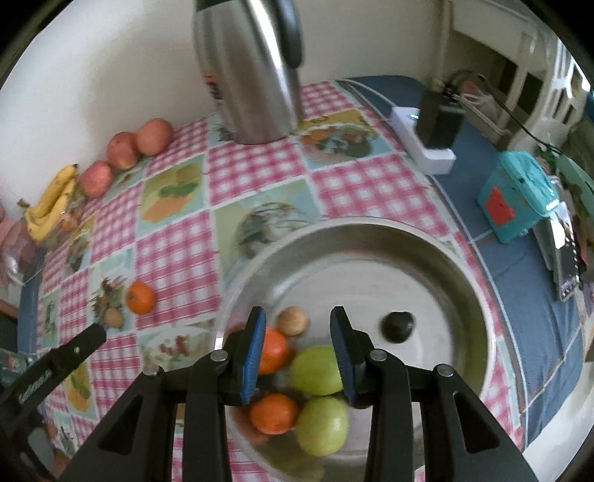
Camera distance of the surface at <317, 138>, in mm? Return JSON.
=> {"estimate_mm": 278}
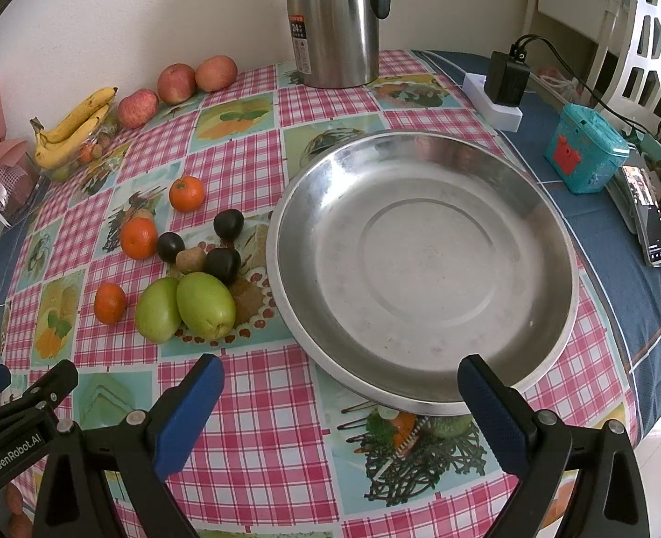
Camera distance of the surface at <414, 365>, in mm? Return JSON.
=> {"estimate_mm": 172}
